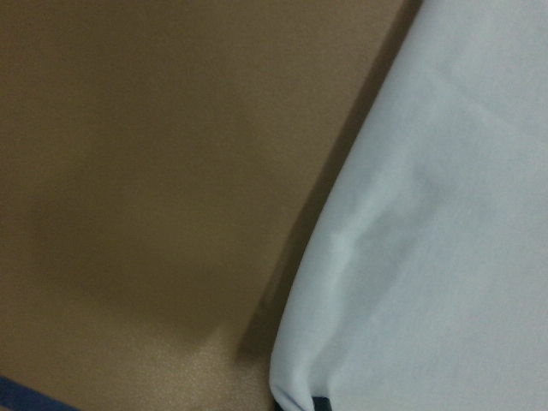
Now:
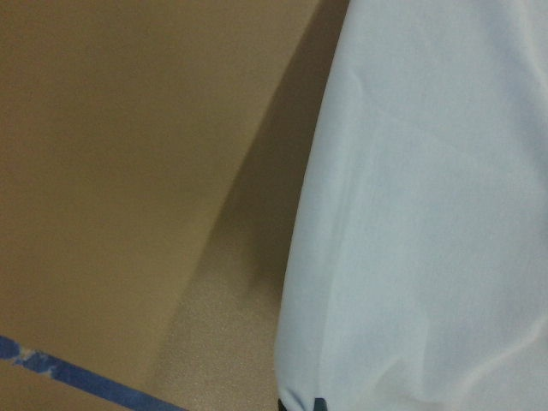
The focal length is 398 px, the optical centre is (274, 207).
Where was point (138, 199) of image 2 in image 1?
[124, 161]
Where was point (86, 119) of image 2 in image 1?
[56, 36]
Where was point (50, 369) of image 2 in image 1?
out of view
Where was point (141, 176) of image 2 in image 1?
[132, 130]
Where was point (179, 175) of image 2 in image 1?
[185, 133]
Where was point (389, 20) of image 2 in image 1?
out of view
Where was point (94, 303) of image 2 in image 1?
[52, 302]
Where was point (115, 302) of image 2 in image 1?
[82, 303]
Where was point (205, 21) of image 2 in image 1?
out of view
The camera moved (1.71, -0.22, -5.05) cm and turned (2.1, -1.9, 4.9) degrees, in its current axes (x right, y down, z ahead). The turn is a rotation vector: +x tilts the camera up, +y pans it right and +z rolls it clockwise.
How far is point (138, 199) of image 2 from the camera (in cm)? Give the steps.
Same point in image 1: (124, 161)
Lens distortion: small
Corrected for the turn = (124, 161) rotated by (-2.1, 1.9, -4.9) degrees = (137, 188)
Shift in y = 188 - 199 = -11 px
Pixels from centre = 188 - 207 = -19 px
Depth = (focal length * move down - pixels from centre * move ahead) / shift = (398 * (-0.22) - (-19) * (-5.05)) / (-11) = (-87.56 - 95.95) / (-11) = -183.51 / (-11) = 16.7 cm
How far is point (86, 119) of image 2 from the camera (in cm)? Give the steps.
Same point in image 1: (56, 36)
Lens distortion: small
Corrected for the turn = (56, 36) rotated by (-2.1, 1.9, -4.9) degrees = (63, 74)
Shift in y = 74 - 119 = -45 px
Pixels from centre = 74 - 207 = -133 px
Depth = (focal length * move down - pixels from centre * move ahead) / shift = (398 * (-0.22) - (-133) * (-5.05)) / (-45) = (-87.56 - 671.65) / (-45) = -759.21 / (-45) = 16.9 cm
